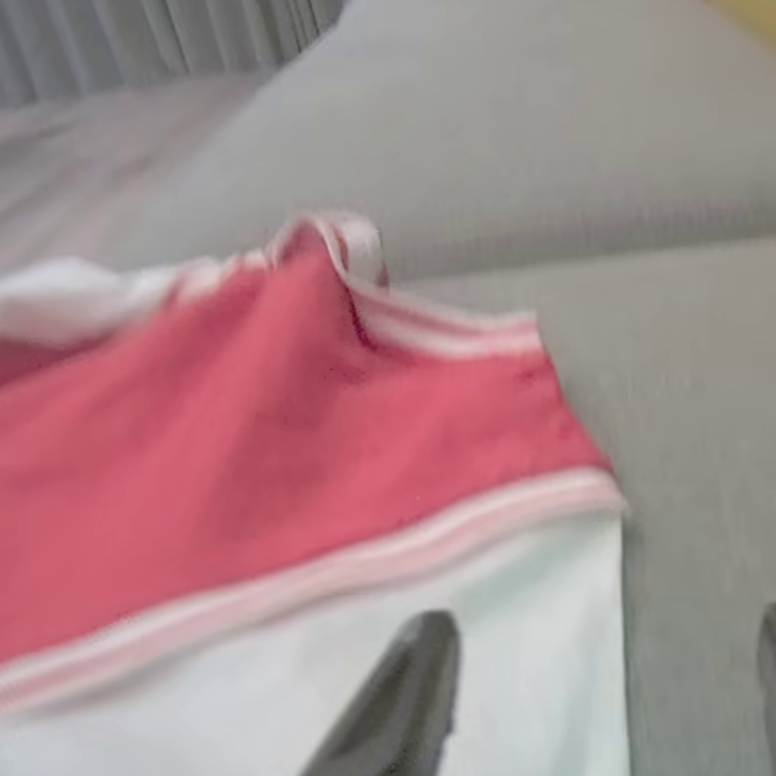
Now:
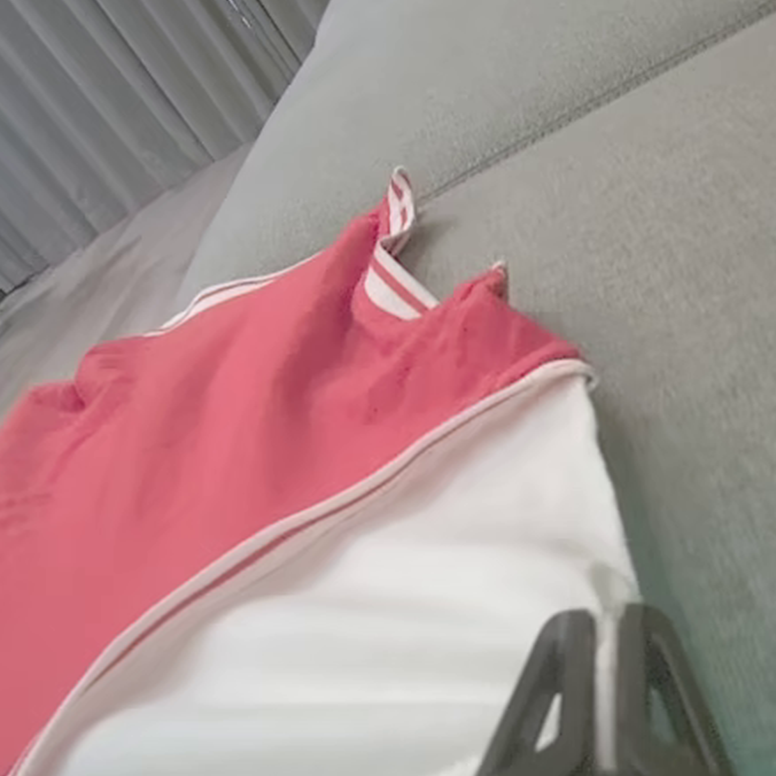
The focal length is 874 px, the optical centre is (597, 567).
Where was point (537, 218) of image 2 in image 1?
[600, 391]
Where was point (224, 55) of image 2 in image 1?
out of view
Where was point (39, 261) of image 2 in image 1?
out of view
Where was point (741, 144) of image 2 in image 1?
out of view
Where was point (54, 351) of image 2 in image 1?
out of view
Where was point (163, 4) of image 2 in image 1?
out of view
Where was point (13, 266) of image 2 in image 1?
out of view
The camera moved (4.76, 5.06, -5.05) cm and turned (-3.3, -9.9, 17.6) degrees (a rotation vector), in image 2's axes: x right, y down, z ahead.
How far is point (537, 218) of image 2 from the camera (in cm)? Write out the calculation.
In image 1: (600, 391)
Lens distortion: small
Without the rotation = (600, 391) rotated by (3.3, 9.9, -17.6) degrees = (688, 321)
Parallax in x = 688 - 537 = 151 px
Pixels from centre = 688 - 597 = 91 px
Depth = (focal length · move right - pixels from centre · move ahead) / parallax = (874 · 4.76 - 91 · (-5.05)) / 151 = (4160.24 - (-459.55)) / 151 = 4619.79 / 151 = 30.6 cm
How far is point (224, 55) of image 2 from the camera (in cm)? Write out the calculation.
In image 1: out of view, so can't triangulate
Depth ≈ 313.0 cm
